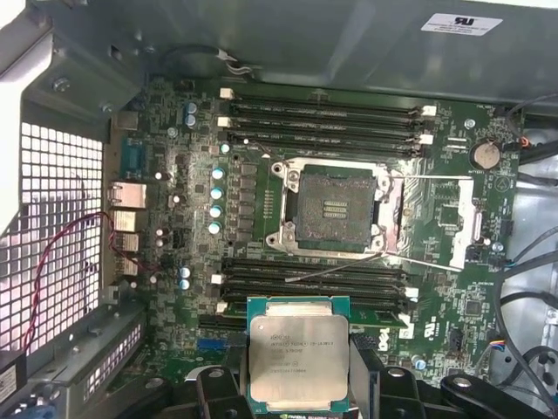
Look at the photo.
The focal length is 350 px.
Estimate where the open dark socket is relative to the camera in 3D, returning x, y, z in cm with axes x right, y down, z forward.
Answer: (4.5, -0.2, 27.0)
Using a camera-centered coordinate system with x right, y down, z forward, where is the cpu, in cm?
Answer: (0.7, 5.9, 14.6)
